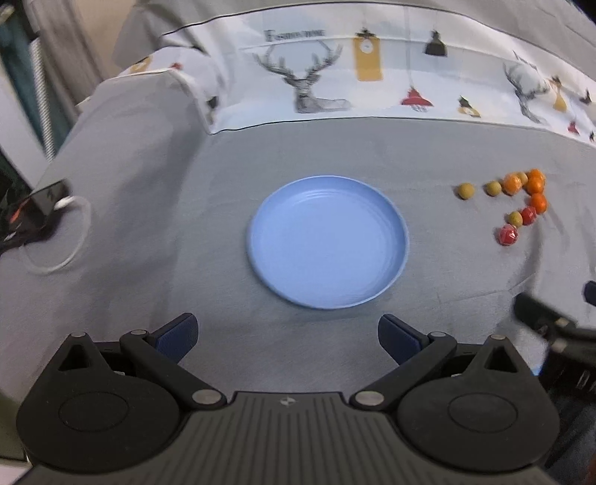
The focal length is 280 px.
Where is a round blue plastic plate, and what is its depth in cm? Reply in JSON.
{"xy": [327, 242], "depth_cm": 36.1}
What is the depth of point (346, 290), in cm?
32.5
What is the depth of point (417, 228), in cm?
36.5
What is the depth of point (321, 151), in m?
0.467
